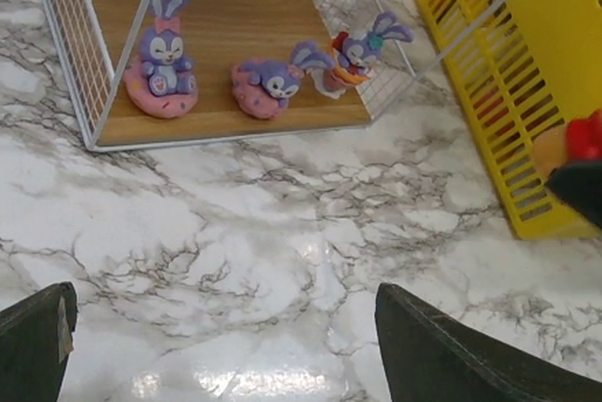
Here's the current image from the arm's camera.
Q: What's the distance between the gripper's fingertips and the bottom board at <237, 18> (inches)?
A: about 17.2 in
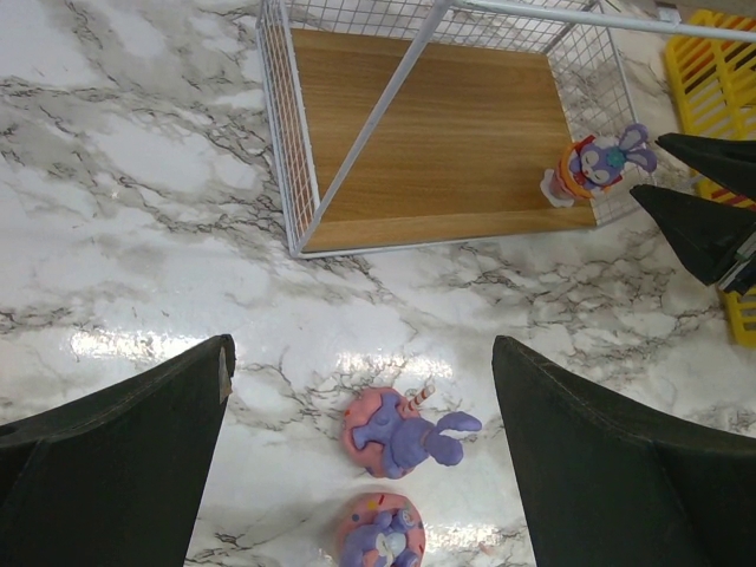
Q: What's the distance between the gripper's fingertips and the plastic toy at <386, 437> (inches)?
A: about 6.9 in
